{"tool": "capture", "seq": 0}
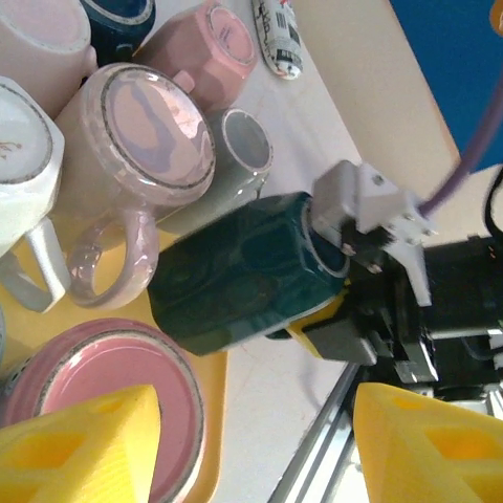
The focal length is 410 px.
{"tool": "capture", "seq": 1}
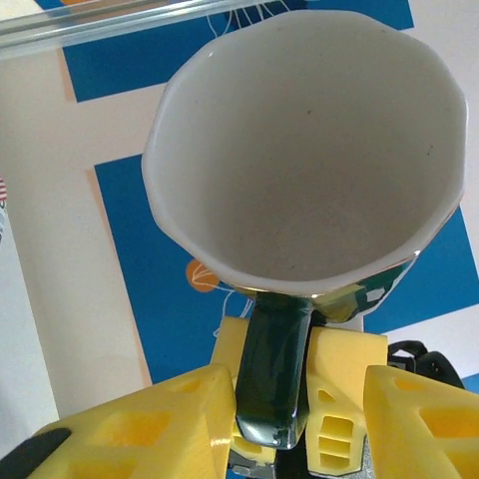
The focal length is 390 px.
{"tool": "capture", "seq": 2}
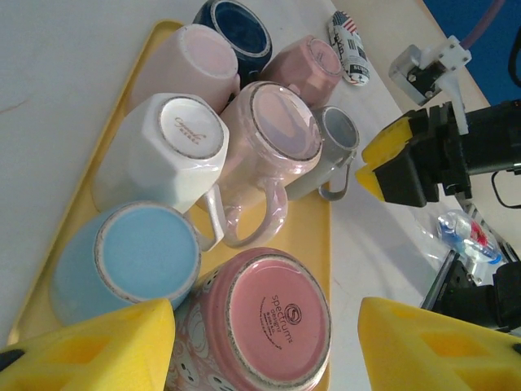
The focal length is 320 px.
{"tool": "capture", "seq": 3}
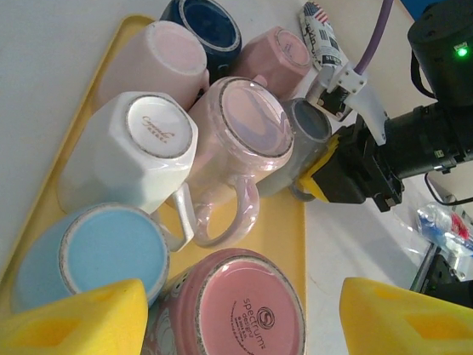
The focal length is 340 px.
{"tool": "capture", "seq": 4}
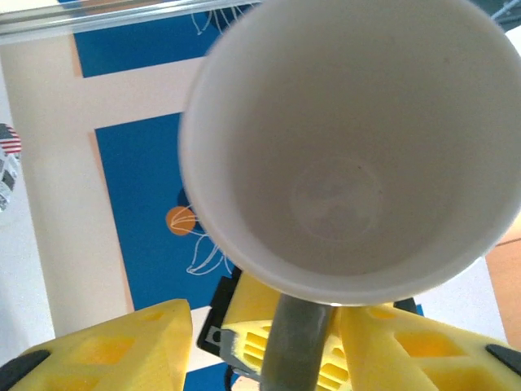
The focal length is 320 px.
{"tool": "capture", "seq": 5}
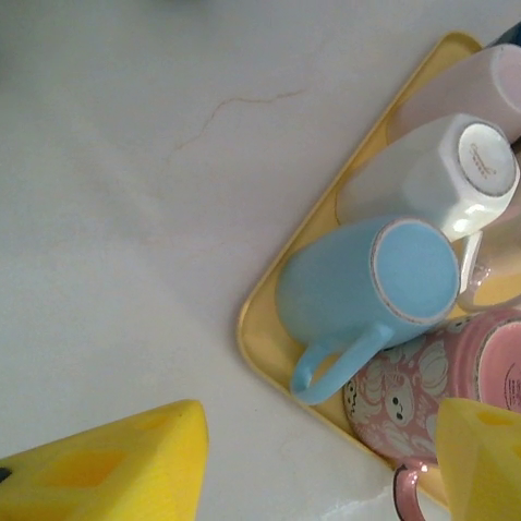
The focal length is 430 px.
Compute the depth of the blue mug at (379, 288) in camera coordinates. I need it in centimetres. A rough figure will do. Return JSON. {"value_cm": 21}
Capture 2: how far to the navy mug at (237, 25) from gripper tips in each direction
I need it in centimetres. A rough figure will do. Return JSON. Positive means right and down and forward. {"right_cm": -3, "down_cm": -9, "forward_cm": 30}
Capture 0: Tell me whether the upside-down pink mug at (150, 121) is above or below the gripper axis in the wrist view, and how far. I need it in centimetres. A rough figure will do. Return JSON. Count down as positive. {"down_cm": -4}
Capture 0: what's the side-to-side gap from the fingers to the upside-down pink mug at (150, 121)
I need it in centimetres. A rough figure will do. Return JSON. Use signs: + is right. {"right_cm": -6}
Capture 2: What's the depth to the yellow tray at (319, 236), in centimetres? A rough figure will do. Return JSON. {"value_cm": 39}
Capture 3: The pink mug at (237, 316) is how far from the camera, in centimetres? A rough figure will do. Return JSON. {"value_cm": 18}
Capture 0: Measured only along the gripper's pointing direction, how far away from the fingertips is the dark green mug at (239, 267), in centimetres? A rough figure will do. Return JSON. {"value_cm": 14}
